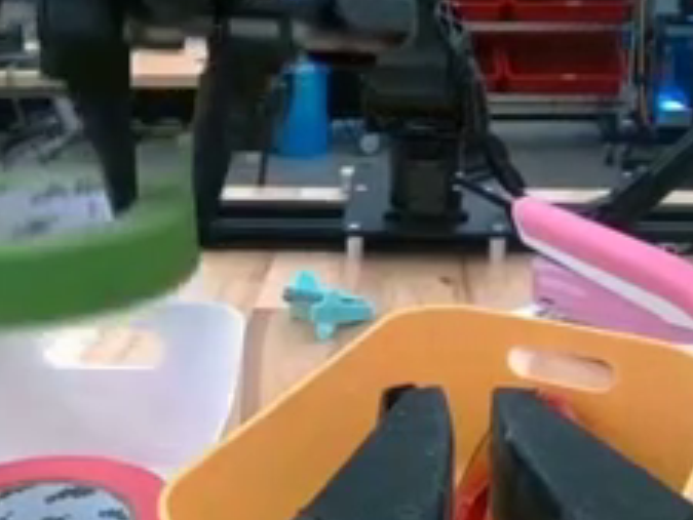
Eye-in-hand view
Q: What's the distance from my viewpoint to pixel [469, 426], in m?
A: 0.44 m
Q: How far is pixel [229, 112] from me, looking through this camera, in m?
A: 0.36 m
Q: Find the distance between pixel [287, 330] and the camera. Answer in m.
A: 0.62 m
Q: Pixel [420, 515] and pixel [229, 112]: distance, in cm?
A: 30 cm
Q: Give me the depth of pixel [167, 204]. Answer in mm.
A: 352 mm
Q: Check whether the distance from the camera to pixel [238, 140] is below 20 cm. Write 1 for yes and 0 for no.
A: 0
